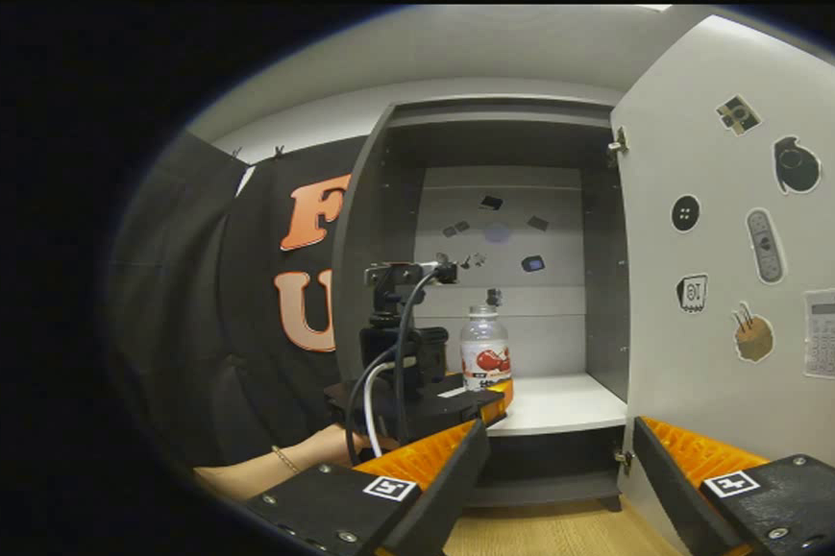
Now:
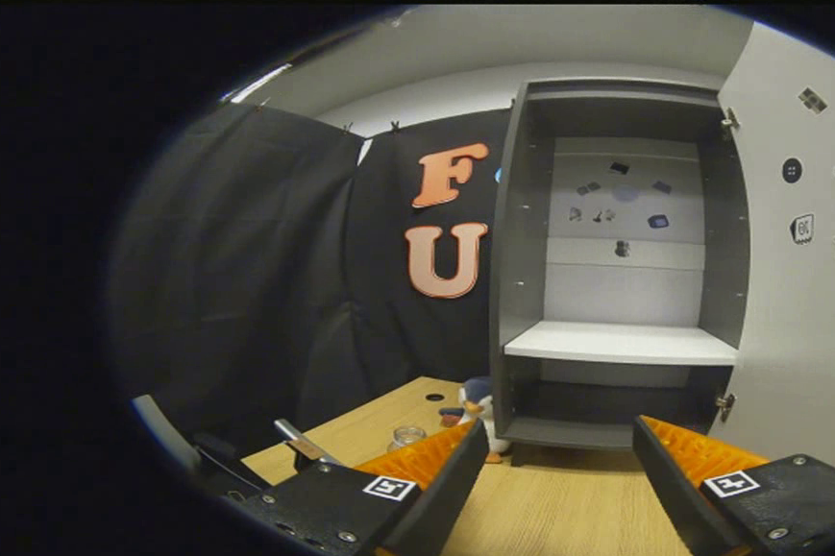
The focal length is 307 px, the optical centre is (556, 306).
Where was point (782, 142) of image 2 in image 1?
[678, 175]
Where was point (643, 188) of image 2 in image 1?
[517, 226]
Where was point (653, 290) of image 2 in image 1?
[531, 340]
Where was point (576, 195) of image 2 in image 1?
[442, 237]
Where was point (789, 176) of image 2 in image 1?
[681, 220]
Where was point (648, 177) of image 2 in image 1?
[523, 211]
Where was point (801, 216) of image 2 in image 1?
[692, 276]
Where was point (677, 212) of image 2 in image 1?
[554, 252]
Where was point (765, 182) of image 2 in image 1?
[649, 226]
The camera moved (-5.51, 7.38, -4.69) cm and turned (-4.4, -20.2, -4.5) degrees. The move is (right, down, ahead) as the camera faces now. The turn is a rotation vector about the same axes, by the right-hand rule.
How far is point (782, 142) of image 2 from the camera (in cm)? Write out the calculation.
Same point in image 1: (678, 175)
Lens distortion: too large to triangulate
Depth ≈ 24.1 cm
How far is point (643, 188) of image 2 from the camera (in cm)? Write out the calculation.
Same point in image 1: (517, 226)
Lens distortion: too large to triangulate
Depth ≈ 68.4 cm
